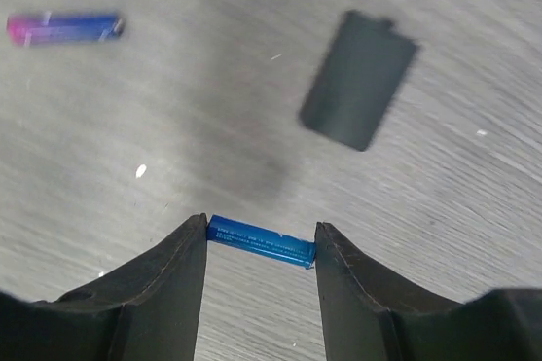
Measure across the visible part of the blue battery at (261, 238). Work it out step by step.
Actual span ~ 1.0 cm
Edges: (257, 254), (265, 228)
Span in the image = sqrt((265 - 257)**2 + (254 - 228)**2) = 27 px
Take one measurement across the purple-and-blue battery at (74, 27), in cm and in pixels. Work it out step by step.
Actual span ~ 4.6 cm
Edges: (7, 30), (124, 25)
Span in the image = sqrt((124 - 7)**2 + (30 - 25)**2) = 117 px
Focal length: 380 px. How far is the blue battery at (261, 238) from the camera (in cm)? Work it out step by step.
Depth = focal length * actual span / span in the image = 380 * 1.0 / 27 = 14.1 cm
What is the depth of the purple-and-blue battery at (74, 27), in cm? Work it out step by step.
Depth = focal length * actual span / span in the image = 380 * 4.6 / 117 = 14.9 cm
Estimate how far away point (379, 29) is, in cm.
16.9
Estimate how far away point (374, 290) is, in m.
0.078
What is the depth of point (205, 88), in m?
0.175
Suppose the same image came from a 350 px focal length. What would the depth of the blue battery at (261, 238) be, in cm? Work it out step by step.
Depth = focal length * actual span / span in the image = 350 * 1.0 / 27 = 13.0 cm
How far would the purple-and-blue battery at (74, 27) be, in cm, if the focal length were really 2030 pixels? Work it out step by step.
Depth = focal length * actual span / span in the image = 2030 * 4.6 / 117 = 79.8 cm
